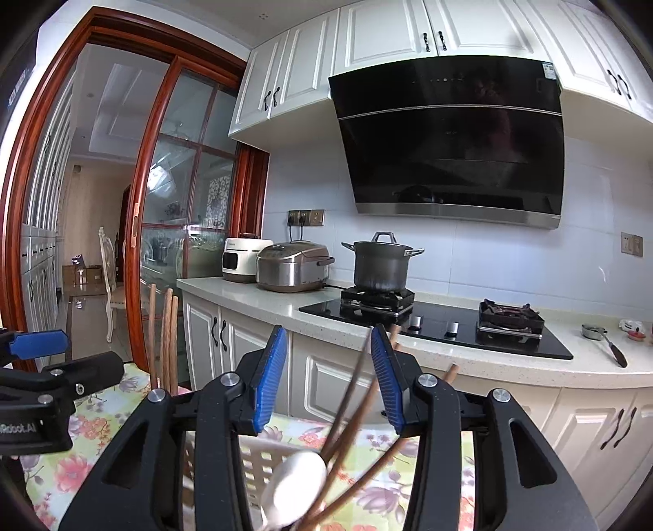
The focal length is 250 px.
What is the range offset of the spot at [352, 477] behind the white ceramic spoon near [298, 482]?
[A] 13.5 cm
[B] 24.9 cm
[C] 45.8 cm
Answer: A
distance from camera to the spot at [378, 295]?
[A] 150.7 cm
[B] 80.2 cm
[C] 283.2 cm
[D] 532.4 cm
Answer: B
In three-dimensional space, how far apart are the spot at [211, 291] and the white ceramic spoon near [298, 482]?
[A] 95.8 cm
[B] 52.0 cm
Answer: A
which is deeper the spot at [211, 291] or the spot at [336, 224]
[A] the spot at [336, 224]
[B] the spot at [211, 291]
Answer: A
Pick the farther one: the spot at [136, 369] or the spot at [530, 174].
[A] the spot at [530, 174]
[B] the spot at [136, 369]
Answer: A
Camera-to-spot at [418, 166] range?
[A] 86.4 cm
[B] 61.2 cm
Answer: A
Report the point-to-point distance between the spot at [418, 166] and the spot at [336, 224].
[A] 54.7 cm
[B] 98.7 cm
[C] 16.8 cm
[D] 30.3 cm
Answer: A
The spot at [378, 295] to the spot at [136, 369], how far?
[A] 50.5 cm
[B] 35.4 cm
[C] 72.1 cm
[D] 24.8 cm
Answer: C
